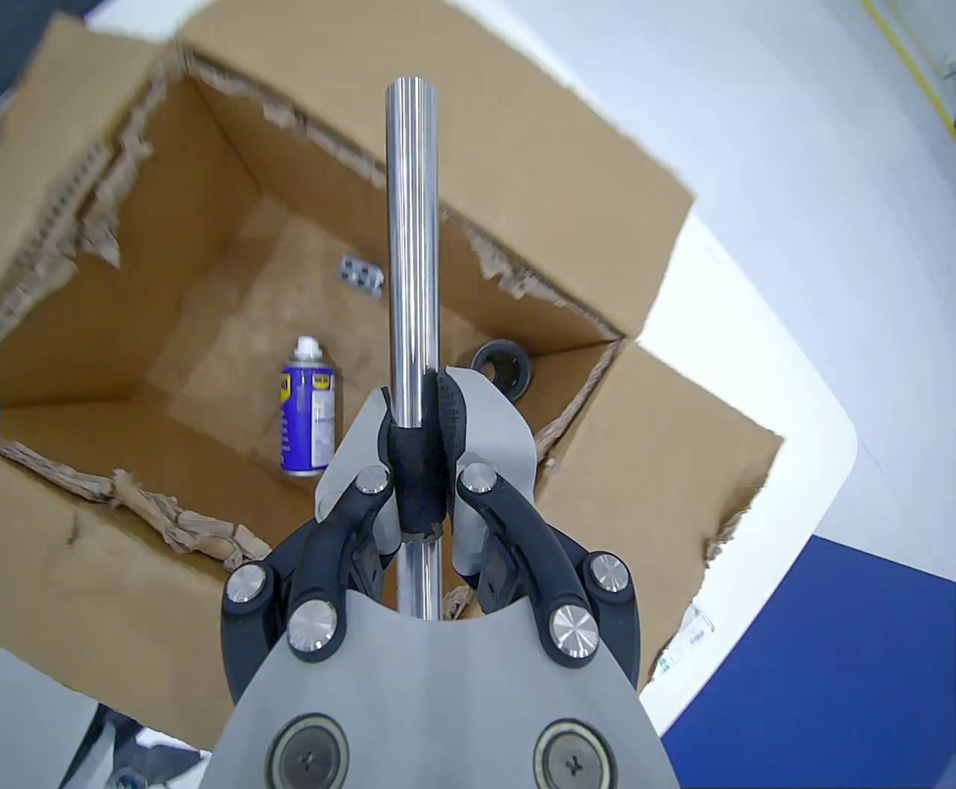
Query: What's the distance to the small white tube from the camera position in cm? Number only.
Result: 36.8
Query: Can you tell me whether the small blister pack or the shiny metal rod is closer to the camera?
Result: shiny metal rod
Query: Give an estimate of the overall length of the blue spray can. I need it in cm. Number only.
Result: 11.7
